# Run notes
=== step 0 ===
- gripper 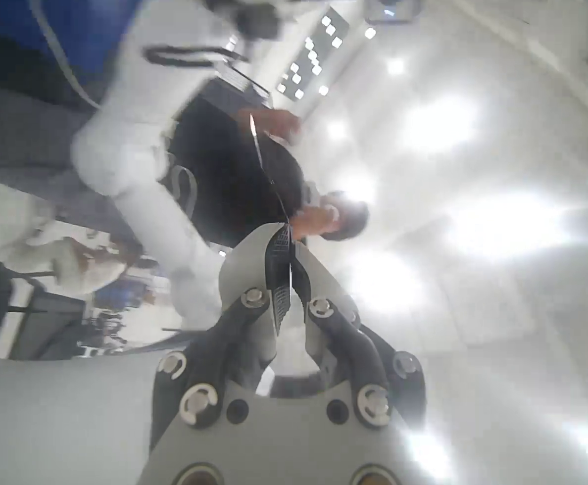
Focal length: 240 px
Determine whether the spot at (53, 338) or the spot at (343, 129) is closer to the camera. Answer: The spot at (53, 338)
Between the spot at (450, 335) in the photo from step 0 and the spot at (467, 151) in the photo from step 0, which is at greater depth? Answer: The spot at (467, 151) in the photo from step 0
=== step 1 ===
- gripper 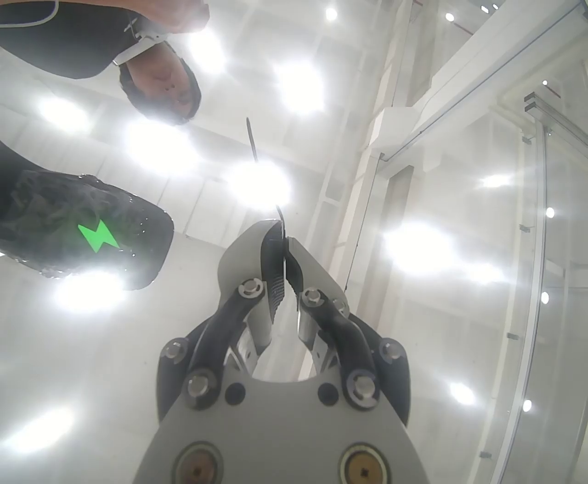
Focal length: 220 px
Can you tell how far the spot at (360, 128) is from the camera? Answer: 5.53m
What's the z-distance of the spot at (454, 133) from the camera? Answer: 4.09m
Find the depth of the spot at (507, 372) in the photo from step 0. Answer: 2.79m
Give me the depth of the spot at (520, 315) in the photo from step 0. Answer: 3.00m
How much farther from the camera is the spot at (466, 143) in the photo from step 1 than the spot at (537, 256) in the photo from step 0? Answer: 1.06m
